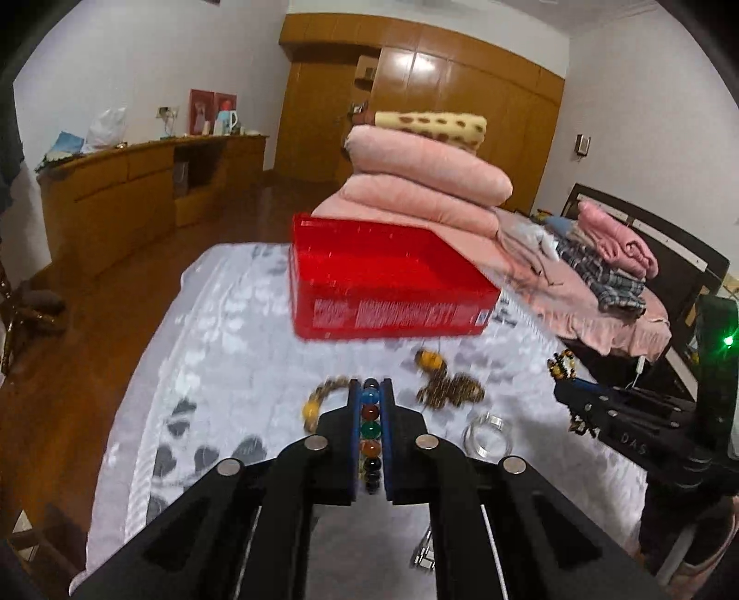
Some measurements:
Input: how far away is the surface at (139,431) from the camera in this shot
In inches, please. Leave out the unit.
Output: 6.0
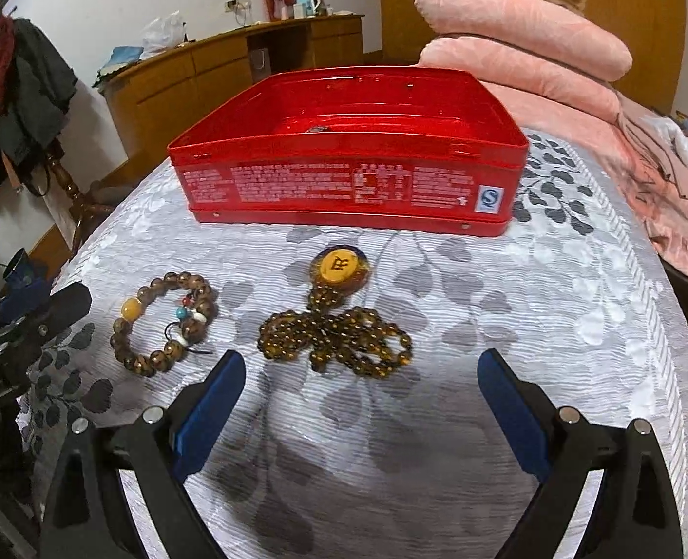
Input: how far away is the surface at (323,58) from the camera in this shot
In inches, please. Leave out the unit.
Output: 73.0
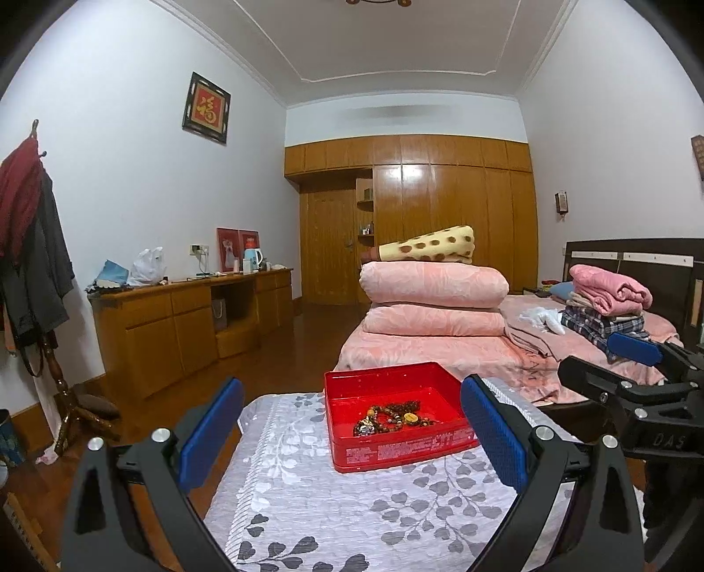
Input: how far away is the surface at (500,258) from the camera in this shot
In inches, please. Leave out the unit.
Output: 125.4
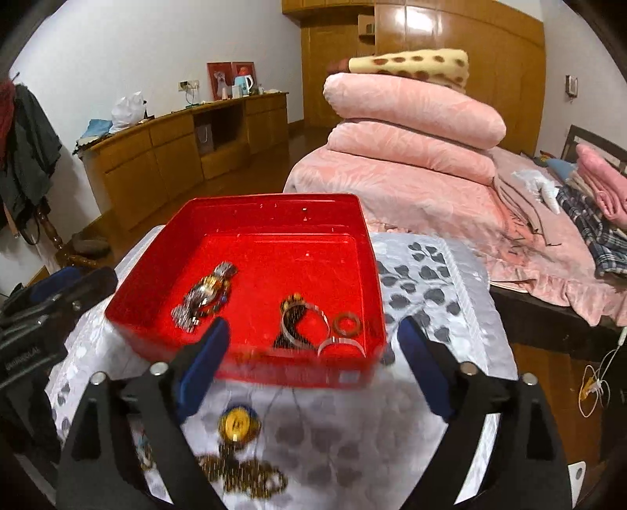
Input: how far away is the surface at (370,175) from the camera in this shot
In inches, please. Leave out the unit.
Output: 27.2
